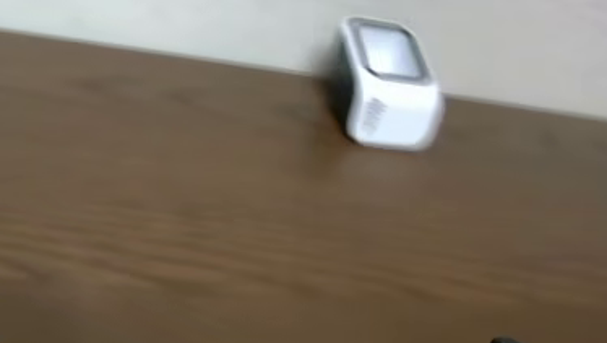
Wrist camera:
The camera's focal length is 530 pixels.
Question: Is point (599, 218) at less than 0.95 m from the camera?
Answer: yep

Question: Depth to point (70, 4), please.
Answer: Estimated at 53.0 cm.

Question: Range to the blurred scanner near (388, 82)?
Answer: The depth is 50.0 cm.

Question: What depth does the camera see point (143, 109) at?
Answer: The camera is 46.7 cm from point (143, 109).

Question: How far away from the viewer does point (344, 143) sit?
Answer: Looks like 51.5 cm.

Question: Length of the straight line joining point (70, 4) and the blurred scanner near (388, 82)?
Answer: Around 33.6 cm.

